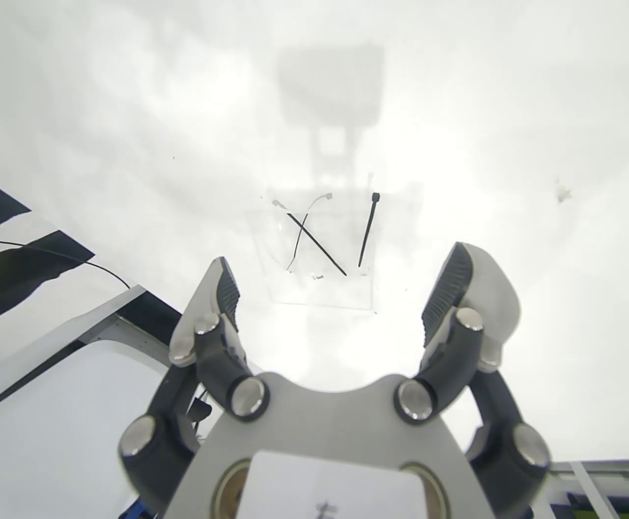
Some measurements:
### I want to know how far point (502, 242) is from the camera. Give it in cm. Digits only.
17.6

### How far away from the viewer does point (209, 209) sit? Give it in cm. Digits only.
21.0

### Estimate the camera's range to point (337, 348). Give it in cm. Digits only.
29.3

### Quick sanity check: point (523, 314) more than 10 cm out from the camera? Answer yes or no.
yes

